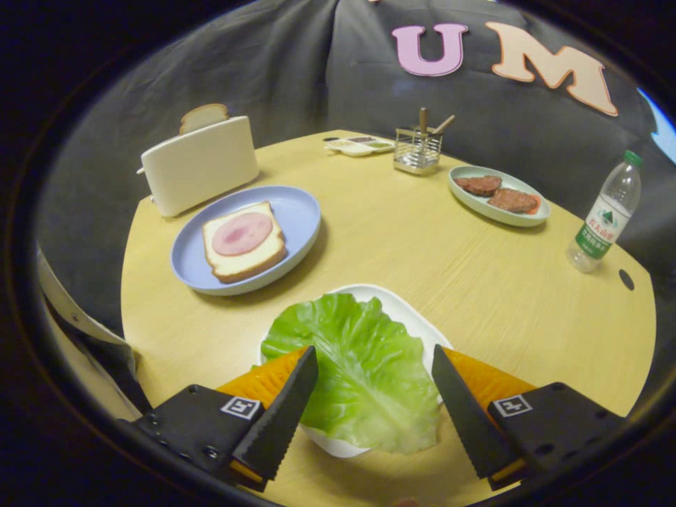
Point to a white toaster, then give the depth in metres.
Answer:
(200, 165), 0.332 metres

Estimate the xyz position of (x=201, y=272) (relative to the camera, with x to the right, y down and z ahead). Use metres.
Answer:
(-0.171, 0.024, 0.248)

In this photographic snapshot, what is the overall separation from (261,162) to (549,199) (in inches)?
29.88

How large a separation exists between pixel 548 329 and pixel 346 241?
10.93 inches

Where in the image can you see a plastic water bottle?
(606, 215)

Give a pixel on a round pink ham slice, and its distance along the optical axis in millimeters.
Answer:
[241,233], 274 millimeters

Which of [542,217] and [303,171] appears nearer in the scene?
[542,217]

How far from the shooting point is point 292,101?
73.0 cm

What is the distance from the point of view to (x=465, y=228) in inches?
11.71

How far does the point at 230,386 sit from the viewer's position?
8.7 centimetres

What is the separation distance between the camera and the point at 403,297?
22.4 centimetres

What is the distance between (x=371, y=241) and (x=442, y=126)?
13.48 inches

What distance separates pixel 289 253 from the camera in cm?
26.4

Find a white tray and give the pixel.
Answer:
(403, 313)

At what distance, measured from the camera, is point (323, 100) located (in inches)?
30.59

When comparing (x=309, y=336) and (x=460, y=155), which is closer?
(x=309, y=336)

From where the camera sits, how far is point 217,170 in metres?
0.363

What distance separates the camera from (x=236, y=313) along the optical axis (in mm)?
220

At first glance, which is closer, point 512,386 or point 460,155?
point 512,386

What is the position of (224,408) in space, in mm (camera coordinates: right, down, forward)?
(-49, 67, 62)

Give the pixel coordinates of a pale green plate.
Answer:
[489,208]

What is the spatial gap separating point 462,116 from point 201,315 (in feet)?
2.446

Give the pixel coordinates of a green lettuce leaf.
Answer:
[353,367]
